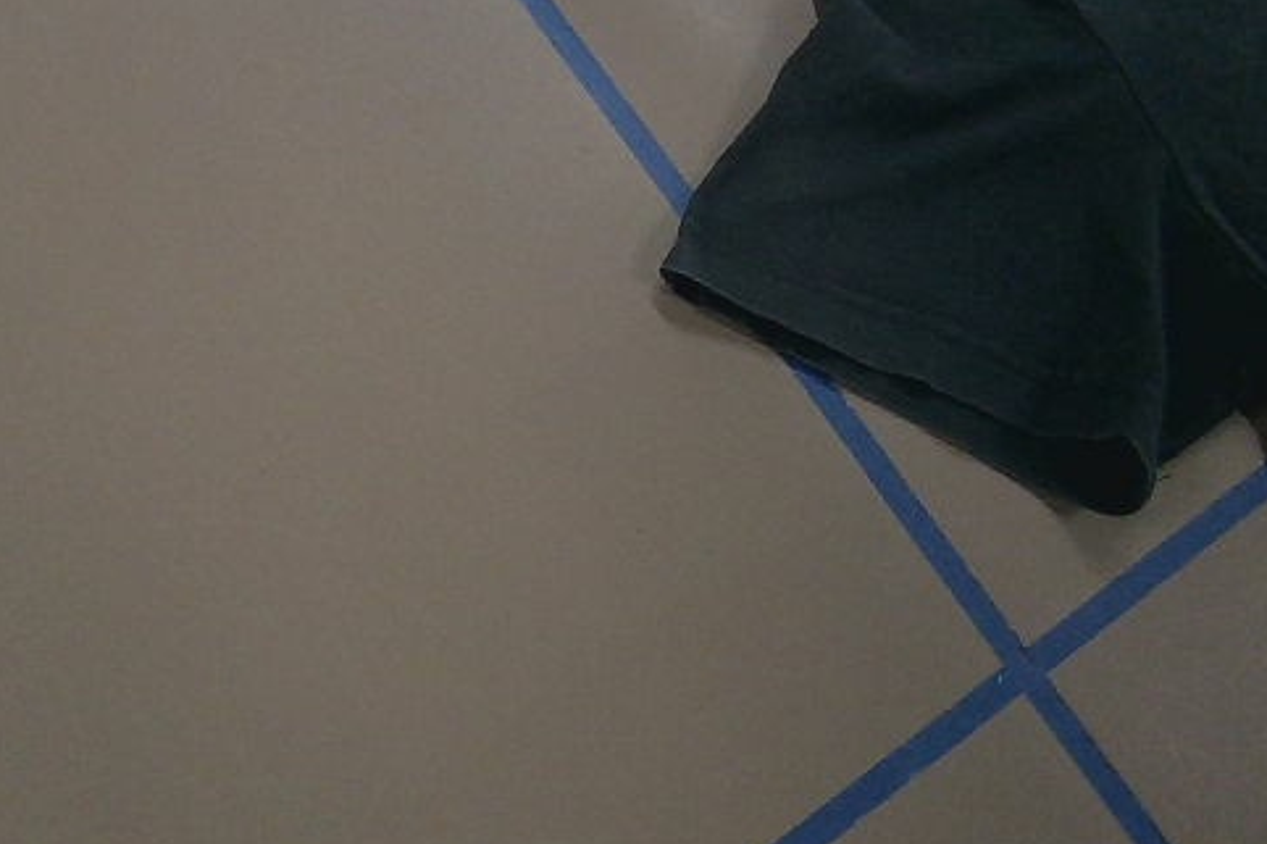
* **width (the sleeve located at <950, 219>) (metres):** 0.174
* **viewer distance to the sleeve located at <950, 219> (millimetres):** 436
